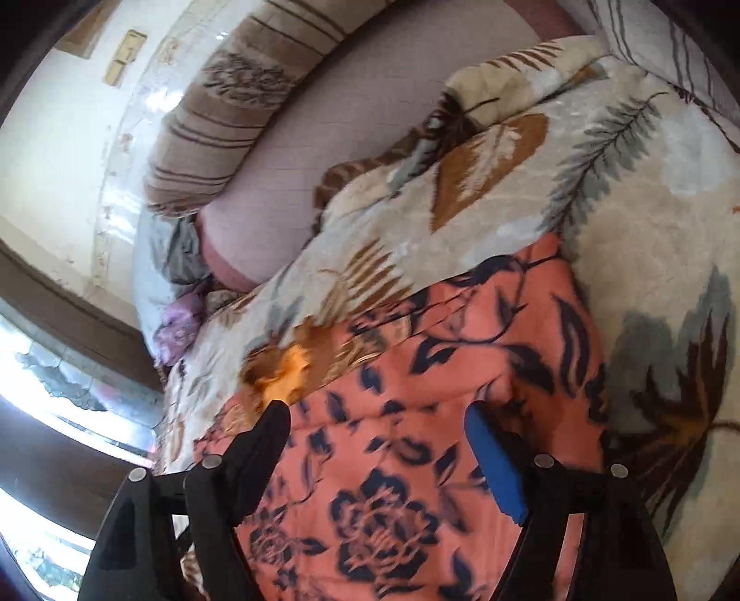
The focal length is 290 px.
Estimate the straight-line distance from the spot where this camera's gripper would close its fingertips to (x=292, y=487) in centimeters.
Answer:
12.6

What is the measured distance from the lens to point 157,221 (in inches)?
20.47

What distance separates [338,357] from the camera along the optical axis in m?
0.223

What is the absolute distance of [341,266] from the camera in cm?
30.0

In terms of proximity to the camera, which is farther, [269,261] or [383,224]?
[269,261]

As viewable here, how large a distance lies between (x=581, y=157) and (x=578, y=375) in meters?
0.168

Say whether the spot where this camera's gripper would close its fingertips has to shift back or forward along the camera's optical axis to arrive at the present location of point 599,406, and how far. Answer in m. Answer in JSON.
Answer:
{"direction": "back", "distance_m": 0.039}

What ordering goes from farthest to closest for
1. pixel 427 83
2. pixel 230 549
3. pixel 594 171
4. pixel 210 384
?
1. pixel 210 384
2. pixel 427 83
3. pixel 594 171
4. pixel 230 549

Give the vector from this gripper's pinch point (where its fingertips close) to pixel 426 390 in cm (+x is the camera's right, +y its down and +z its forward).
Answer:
(2.7, -0.1, 2.2)

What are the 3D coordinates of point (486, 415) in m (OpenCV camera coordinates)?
(0.043, 0.035, 0.100)

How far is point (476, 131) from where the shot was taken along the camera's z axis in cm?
23.4

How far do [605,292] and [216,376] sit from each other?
0.537 metres

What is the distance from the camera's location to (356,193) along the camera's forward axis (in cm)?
32.5

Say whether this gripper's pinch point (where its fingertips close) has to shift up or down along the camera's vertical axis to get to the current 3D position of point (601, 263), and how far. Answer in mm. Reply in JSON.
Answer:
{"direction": "up", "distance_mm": 70}

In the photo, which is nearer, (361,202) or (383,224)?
(383,224)

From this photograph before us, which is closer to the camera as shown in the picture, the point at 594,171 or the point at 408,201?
the point at 594,171

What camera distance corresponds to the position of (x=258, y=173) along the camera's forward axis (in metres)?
0.361

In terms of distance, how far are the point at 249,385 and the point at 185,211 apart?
0.310 metres

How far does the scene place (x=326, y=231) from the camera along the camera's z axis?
1.187ft

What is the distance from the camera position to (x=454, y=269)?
193 mm

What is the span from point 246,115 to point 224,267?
12.41 inches

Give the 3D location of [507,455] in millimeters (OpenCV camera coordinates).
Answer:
(42, 41, 76)

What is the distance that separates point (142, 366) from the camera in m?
0.965

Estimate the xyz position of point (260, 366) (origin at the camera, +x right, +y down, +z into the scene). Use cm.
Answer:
(-13.2, 4.8, 30.6)

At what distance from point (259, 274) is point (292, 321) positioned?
0.709 ft

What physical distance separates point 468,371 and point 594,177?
0.531ft

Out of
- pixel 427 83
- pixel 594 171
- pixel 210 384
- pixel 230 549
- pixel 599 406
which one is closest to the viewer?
pixel 230 549
